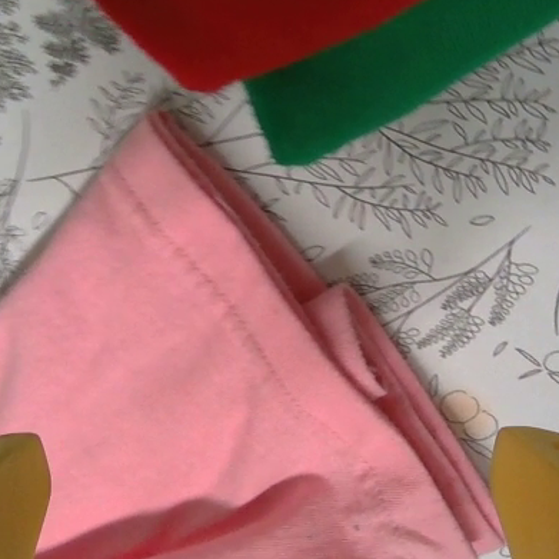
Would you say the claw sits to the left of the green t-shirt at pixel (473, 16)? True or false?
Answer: True.
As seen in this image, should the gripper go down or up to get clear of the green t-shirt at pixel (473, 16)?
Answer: down
